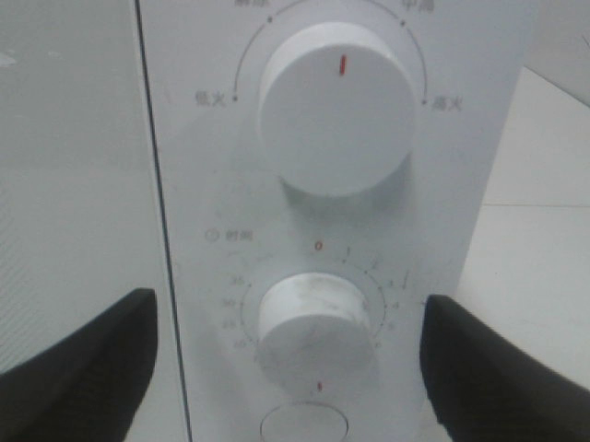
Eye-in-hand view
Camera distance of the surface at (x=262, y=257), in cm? 14.1 centimeters
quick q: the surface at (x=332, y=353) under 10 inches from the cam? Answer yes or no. yes
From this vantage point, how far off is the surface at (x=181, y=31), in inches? 4.3 inches
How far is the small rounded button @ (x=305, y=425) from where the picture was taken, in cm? 18.3 centimeters
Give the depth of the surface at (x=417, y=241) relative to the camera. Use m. 0.140 meters
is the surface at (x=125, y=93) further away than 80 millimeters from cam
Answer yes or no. yes
